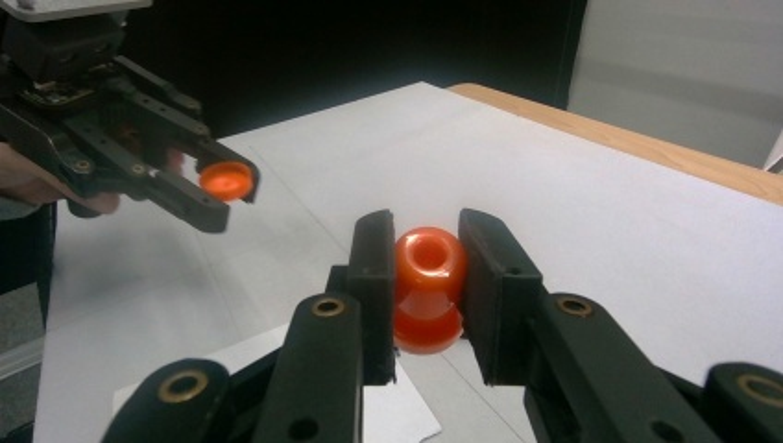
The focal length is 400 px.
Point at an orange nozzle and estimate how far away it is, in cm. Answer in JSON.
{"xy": [226, 176], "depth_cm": 21.3}
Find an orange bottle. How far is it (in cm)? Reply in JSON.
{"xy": [427, 250], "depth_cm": 9.5}
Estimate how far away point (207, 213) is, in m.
0.199
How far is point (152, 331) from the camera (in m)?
0.257
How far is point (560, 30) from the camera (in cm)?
143.1
